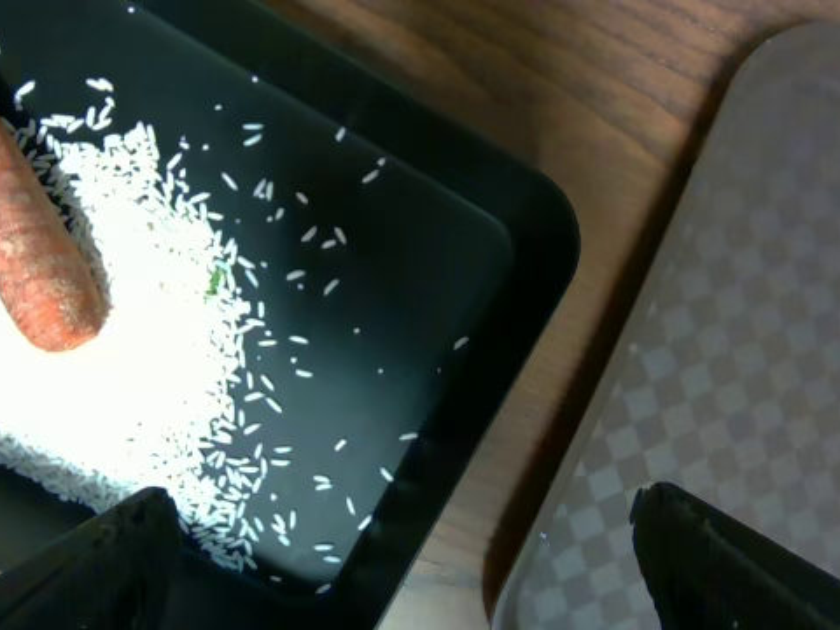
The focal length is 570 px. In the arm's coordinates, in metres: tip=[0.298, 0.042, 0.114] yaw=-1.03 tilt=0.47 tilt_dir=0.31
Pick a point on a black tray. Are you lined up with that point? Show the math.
Black tray: pixel (459, 226)
Going straight down, the gripper lands at: (362, 403)
Error right in the picture: about 0.036 m
Error up in the picture: about 0.068 m
Picture right, in the arm's axes = (cos(yaw), sin(yaw)) = (cos(-1.03), sin(-1.03)) = (0.515, -0.857)
Picture up, in the arm's axes = (-sin(yaw), cos(yaw)) = (0.857, 0.515)
Move = error right * picture right + error up * picture up = 0.036 * (0.515, -0.857) + 0.068 * (0.857, 0.515) = (0.077, 0.004) m
Goal = tip + move = (0.298, 0.042) + (0.077, 0.004) = (0.375, 0.046) m
Distance to move = sqrt(0.077^2 + 0.004^2) = 0.077 m
Lined up (within 0.02 m)? 0.077 >= 0.02, so no
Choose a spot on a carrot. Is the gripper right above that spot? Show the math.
Carrot: pixel (46, 287)
Going straight down, the gripper lands at: (362, 403)
Error right in the picture: about -0.101 m
Error up in the picture: about 0.041 m
Picture right, in the arm's axes = (cos(yaw), sin(yaw)) = (cos(-1.03), sin(-1.03)) = (0.515, -0.857)
Picture up, in the arm's axes = (-sin(yaw), cos(yaw)) = (0.857, 0.515)
Move = error right * picture right + error up * picture up = -0.101 * (0.515, -0.857) + 0.041 * (0.857, 0.515) = (-0.017, 0.108) m
Goal = tip + move = (0.298, 0.042) + (-0.017, 0.108) = (0.281, 0.150) m
Distance to move = sqrt((-0.017)^2 + 0.108^2) = 0.109 m
Lined up (within 0.02 m)? 0.109 >= 0.02, so no
